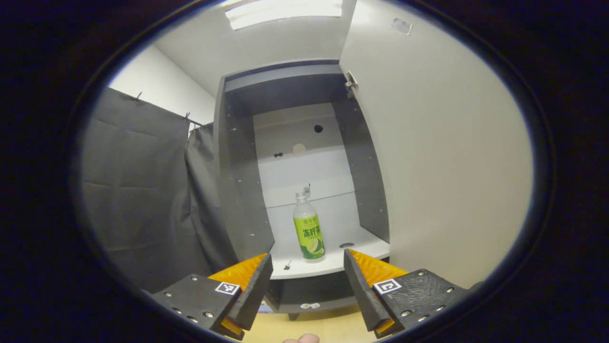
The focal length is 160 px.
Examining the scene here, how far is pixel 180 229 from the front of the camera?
28.49 inches

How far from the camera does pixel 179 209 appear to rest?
78.0 centimetres

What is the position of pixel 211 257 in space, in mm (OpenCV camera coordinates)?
(-690, 704, 815)

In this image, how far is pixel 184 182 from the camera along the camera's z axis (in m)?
0.89

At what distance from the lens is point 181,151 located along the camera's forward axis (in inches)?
35.44

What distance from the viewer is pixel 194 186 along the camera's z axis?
0.91 metres

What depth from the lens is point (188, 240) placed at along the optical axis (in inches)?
29.60

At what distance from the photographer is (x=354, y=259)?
108 mm

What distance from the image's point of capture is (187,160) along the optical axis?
934 millimetres

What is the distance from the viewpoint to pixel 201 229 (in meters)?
0.85
